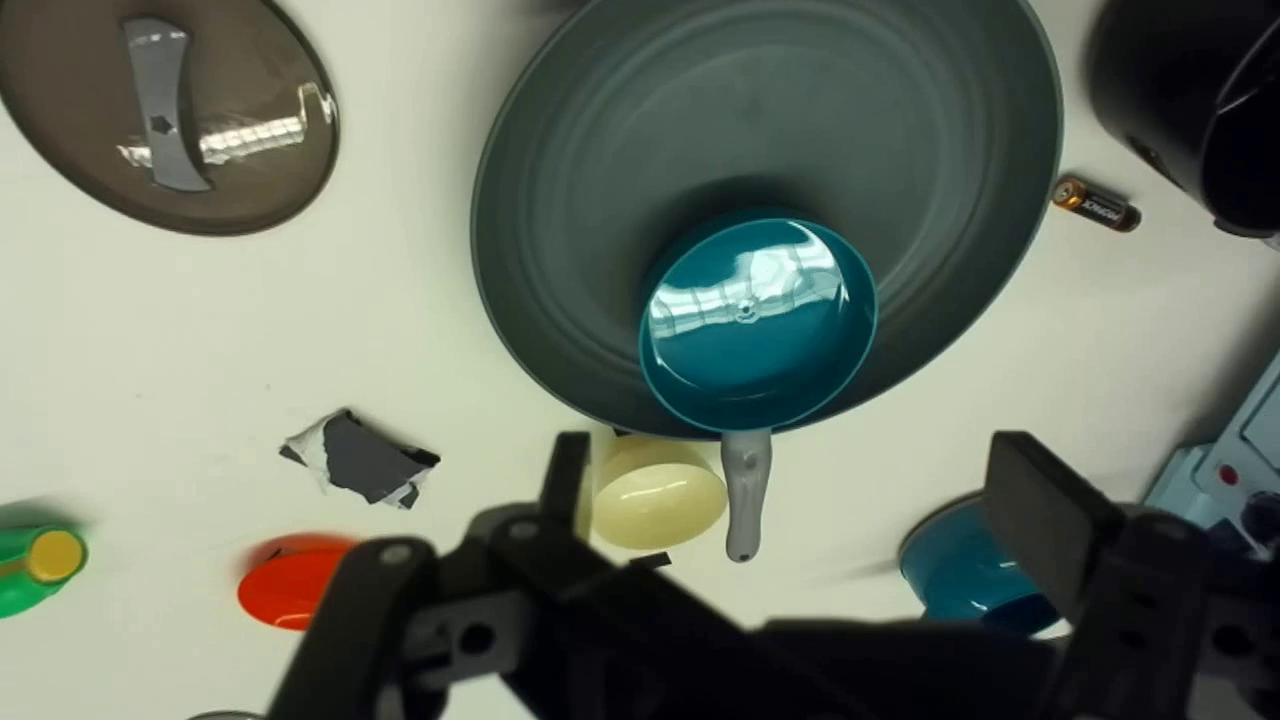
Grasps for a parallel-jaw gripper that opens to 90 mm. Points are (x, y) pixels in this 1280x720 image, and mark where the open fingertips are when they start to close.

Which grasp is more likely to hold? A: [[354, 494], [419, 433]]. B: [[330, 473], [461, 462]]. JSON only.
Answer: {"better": "A", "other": "finger_hits_object"}

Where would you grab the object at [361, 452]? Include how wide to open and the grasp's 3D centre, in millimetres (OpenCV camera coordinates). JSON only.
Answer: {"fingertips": [[353, 507], [428, 420]], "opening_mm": 89, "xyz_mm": [-147, 60, 423]}

